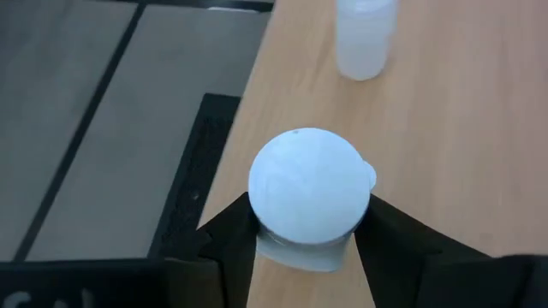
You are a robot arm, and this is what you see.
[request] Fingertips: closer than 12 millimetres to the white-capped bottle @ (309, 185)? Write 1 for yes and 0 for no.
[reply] 0
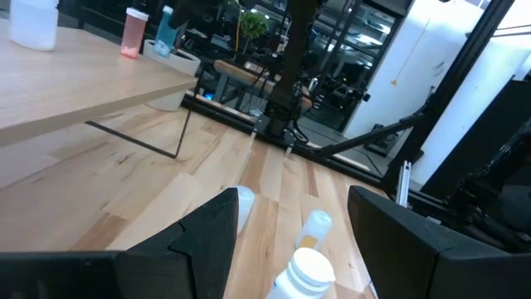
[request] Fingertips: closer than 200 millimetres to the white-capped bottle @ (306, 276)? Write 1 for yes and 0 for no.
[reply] 1
